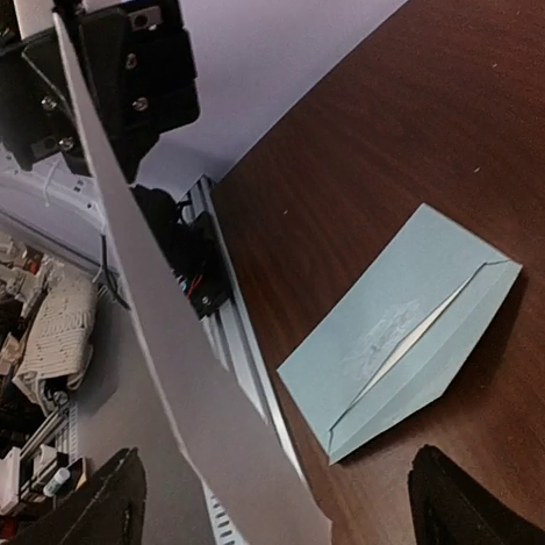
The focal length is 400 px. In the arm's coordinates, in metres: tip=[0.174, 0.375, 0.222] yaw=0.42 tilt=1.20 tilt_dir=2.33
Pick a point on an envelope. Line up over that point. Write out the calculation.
Envelope: at (391, 346)
Going straight down, the gripper lands at: (478, 483)
Gap right in the picture ~ -0.048 m
Gap up in the picture ~ 0.123 m
Picture right, in the arm's axes = (cos(yaw), sin(yaw)) = (cos(0.42), sin(0.42)) = (0.913, 0.408)
Picture up, in the arm's axes = (-sin(yaw), cos(yaw)) = (-0.408, 0.913)
Move = gap right * picture right + gap up * picture up = -0.048 * (0.913, 0.408) + 0.123 * (-0.408, 0.913) = (-0.094, 0.093) m
Goal = tip + move = (0.174, 0.375) + (-0.094, 0.093) = (0.080, 0.468) m
Length of the move = sqrt((-0.094)**2 + 0.093**2) = 0.132 m
Already lined up (within 0.02 m)? 0.132 >= 0.02, so no
